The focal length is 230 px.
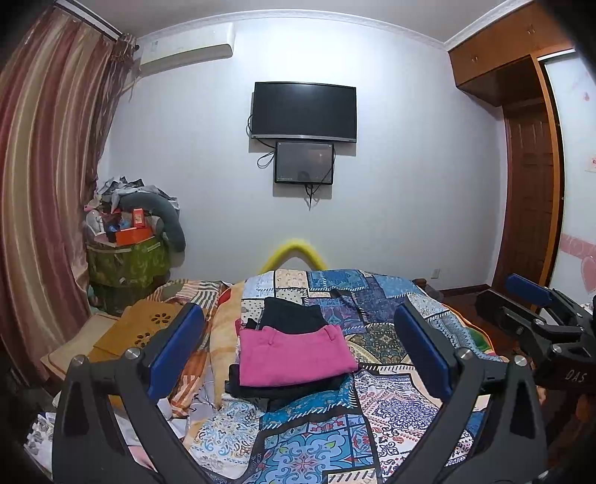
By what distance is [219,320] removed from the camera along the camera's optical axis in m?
0.733

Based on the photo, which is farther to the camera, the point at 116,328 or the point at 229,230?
the point at 229,230

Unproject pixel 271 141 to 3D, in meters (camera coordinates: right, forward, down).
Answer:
(-0.197, 1.515, -0.699)

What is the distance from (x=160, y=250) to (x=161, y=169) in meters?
0.637

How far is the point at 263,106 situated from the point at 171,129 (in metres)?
0.759

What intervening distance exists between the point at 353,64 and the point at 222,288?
1.830m

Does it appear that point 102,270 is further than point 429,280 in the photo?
No

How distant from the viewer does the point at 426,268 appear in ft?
5.950

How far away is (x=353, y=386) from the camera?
15.88 inches

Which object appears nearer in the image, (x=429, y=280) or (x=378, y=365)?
(x=378, y=365)

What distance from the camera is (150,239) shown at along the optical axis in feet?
4.448

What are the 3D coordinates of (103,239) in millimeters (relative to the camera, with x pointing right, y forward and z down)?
(-1336, 1139, -6)

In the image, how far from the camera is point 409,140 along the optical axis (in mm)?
1542

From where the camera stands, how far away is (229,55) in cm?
130.6

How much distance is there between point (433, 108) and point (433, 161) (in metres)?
0.482

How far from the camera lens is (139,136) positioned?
4.694 feet

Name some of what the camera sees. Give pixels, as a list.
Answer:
- wardrobe [522,167]
- patchwork bedspread [387,319]

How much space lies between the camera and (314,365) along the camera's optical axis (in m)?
0.442
